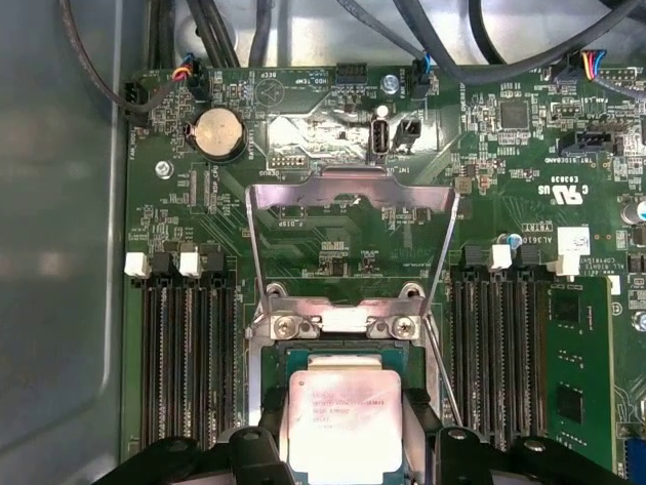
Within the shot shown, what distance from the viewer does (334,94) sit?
0.17 meters

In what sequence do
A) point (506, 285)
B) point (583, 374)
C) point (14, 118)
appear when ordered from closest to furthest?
point (14, 118)
point (583, 374)
point (506, 285)

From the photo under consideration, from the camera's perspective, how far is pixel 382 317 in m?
0.16

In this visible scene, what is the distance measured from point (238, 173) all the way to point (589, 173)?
145 millimetres

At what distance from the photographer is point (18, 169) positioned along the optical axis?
113 millimetres

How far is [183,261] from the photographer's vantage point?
14.9 centimetres

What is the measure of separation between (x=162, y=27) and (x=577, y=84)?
18.6 cm

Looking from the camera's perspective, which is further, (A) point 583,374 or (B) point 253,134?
(B) point 253,134

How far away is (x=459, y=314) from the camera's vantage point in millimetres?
161

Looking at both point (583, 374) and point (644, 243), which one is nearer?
point (583, 374)

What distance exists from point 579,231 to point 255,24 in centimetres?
17.0

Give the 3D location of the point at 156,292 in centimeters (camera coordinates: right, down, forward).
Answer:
(-6.7, 2.0, 16.2)

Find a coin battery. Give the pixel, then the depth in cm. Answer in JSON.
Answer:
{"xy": [216, 132], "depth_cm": 16.4}

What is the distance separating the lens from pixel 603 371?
13.0cm

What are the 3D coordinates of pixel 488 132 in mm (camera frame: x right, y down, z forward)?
(69, -45, 169)

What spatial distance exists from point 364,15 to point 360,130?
0.05 m

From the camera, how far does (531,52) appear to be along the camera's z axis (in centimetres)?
18.4

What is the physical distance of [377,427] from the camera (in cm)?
15.4

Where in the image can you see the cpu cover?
(350, 190)
